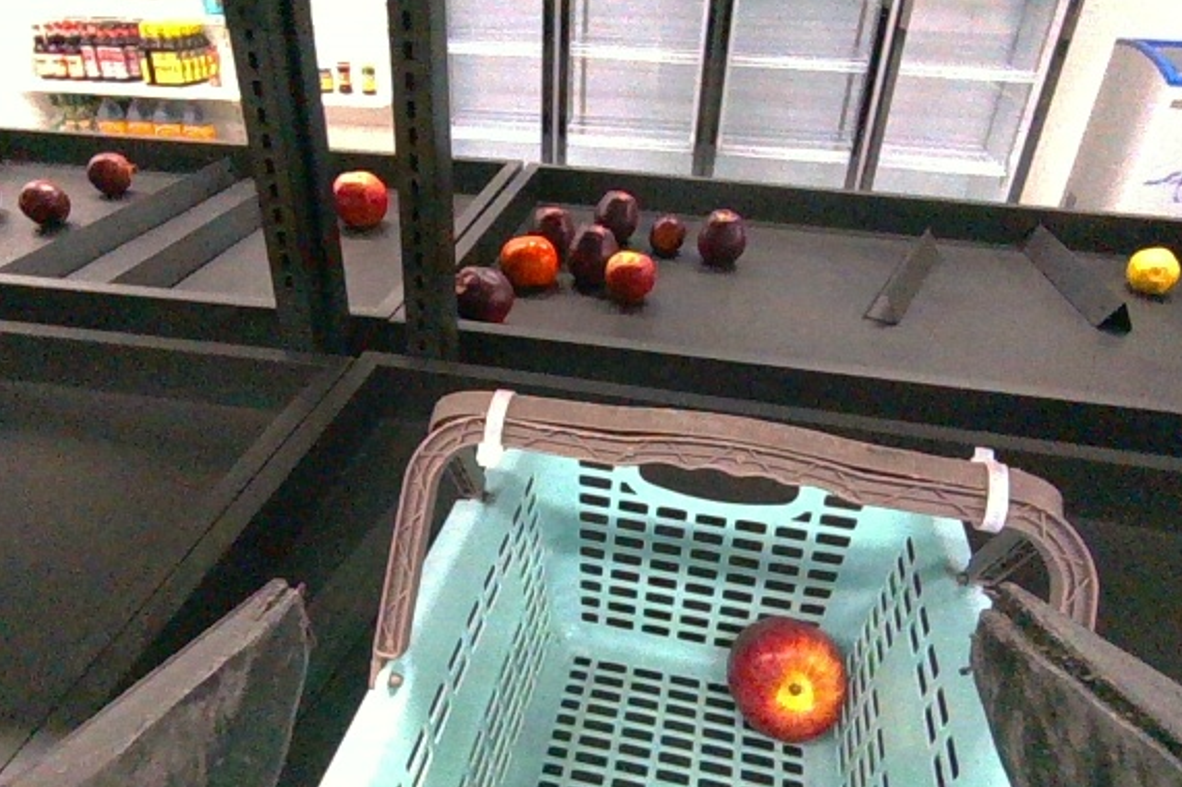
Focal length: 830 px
[request] Find the real distance, not the image one, between the basket near [520, 754] and the red apple near [789, 676]. [millimeters]
[reply] The distance from the basket near [520, 754] to the red apple near [789, 676] is 183 millimetres.
[request] Is the red apple near [789, 676]'s width under 100 millimetres? Return a boolean.
[reply] true
